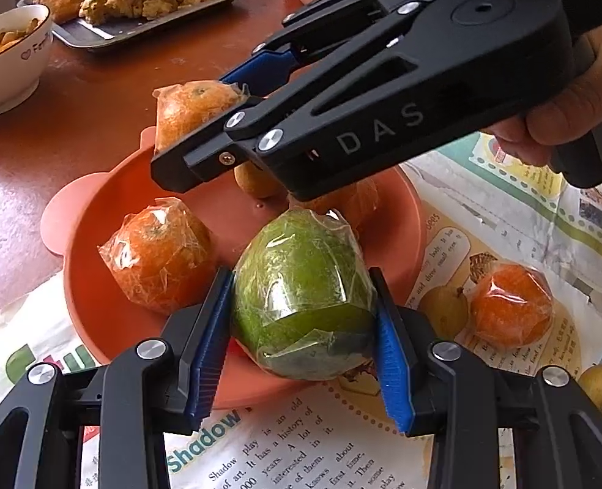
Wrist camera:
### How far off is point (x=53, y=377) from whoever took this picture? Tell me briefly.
It's roughly 65 mm from the lens.

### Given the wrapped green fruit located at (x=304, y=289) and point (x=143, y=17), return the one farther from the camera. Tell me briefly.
Point (x=143, y=17) is farther.

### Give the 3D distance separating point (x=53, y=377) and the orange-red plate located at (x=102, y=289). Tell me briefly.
approx 75 mm

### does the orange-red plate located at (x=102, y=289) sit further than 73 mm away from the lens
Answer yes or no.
yes

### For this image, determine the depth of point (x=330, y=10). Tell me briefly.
133 mm from the camera.

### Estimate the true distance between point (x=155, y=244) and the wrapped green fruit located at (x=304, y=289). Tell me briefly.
They're about 66 mm apart.

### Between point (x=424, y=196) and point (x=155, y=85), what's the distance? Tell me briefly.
Just about 203 mm.

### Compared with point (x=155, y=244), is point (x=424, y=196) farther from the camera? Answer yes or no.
yes

